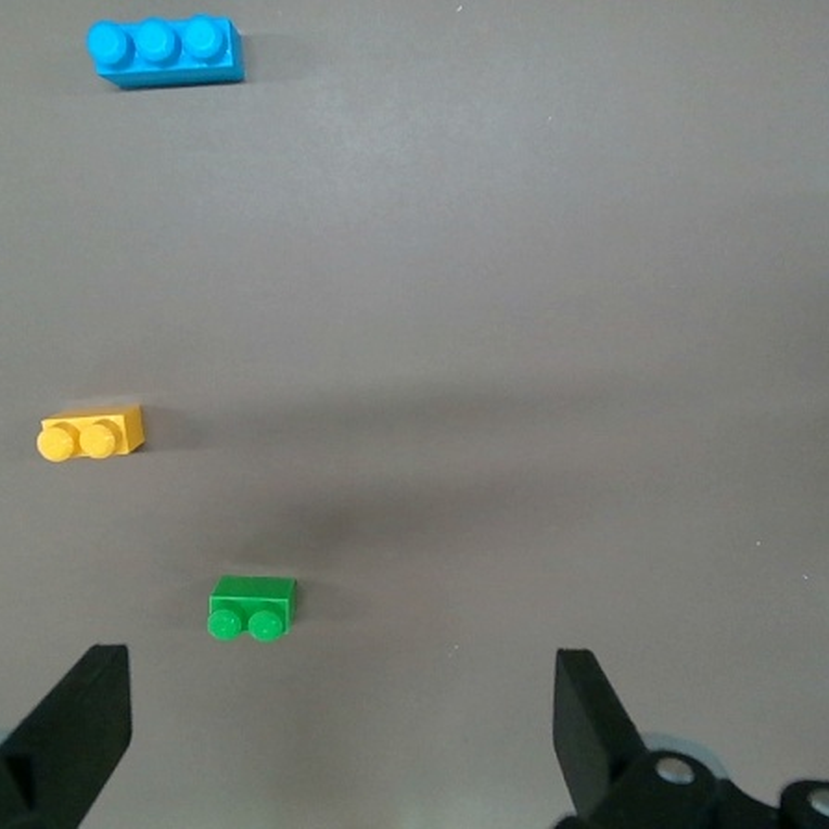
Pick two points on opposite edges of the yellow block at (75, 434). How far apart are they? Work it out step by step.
True size ≈ 7.4 cm
Opposite edges: (37, 437), (142, 430)
Apparent size = √((142 − 37)² + (437 − 430)²) = 105 px
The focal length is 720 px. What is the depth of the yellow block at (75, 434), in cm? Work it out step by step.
Depth = focal length × true size / apparent size = 720 × 7.4 / 105 = 50.7 cm
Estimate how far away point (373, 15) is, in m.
0.517
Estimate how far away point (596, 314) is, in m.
0.559
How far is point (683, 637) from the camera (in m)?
0.612
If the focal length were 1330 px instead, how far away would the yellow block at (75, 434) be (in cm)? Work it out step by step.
Depth = focal length × true size / apparent size = 1330 × 7.4 / 105 = 93.7 cm
